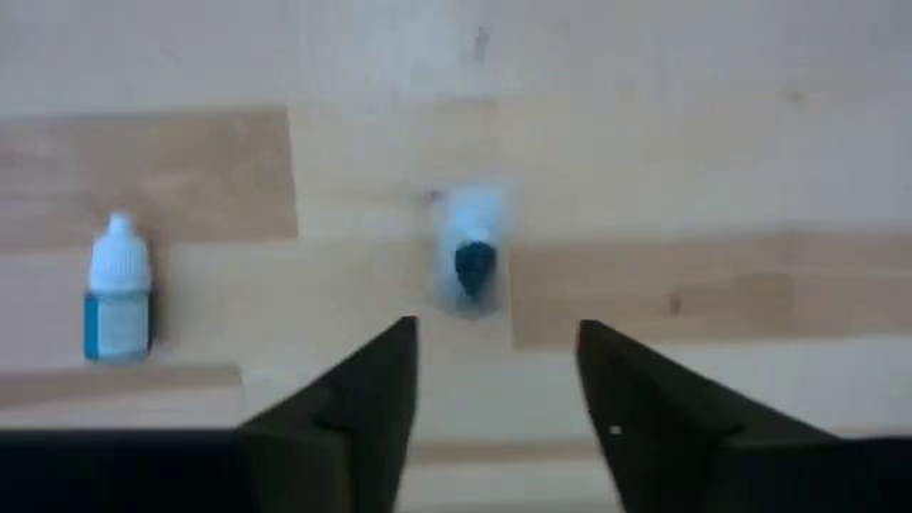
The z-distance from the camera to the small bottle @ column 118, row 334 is 15.1 centimeters.
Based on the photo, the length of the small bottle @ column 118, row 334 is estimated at 4.9 centimeters.
